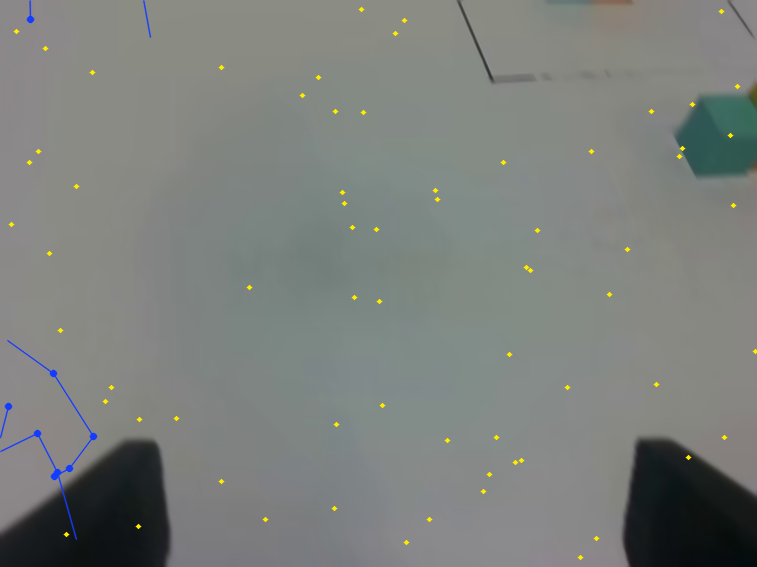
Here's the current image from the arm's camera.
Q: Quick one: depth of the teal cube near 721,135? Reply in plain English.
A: Depth: 42.0 cm.
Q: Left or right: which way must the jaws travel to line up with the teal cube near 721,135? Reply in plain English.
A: My answer: right.
